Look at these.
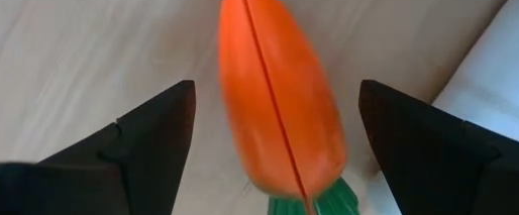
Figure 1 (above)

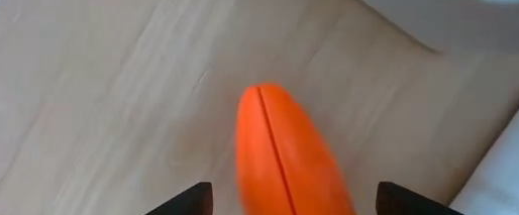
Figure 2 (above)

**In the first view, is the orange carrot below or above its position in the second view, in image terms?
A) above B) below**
A

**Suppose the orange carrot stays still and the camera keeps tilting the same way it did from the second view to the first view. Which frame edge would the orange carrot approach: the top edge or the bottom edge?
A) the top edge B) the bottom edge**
A

